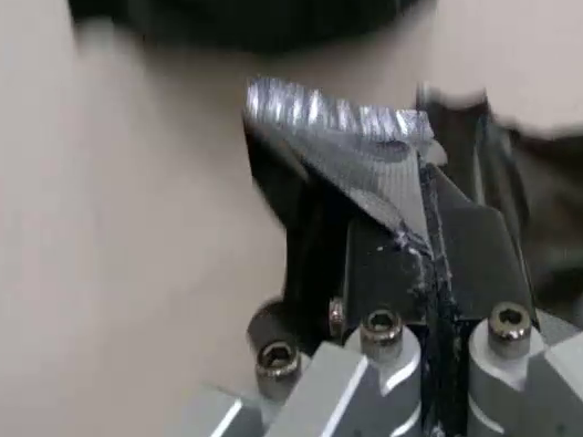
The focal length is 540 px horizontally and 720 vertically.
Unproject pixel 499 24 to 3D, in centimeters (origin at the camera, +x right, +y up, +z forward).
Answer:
(20.5, 14.3, 50.0)

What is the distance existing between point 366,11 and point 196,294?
23.4 cm

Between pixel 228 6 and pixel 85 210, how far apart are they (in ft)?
0.538

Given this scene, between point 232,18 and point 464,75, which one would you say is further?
point 464,75

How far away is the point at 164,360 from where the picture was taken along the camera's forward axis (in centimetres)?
48.8

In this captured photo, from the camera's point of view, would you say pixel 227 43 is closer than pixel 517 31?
Yes

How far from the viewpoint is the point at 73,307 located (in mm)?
439

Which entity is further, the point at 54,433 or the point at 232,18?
the point at 54,433

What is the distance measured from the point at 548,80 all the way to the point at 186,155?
39.0 centimetres

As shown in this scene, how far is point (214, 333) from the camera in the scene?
19.59 inches

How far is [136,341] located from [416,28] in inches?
12.17

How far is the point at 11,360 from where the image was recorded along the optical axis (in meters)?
0.437

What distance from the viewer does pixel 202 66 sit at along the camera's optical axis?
1.340ft

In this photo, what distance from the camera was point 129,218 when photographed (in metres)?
0.430

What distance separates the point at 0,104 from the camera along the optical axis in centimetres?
37.0

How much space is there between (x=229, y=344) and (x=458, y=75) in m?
0.285

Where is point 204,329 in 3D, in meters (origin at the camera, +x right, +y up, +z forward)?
(-0.073, -0.071, 0.492)

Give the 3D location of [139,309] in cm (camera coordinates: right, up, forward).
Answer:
(-11.8, -5.3, 46.1)

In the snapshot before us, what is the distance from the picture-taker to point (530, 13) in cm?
51.1

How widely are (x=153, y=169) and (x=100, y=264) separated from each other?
0.067 m

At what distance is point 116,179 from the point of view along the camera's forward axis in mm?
415
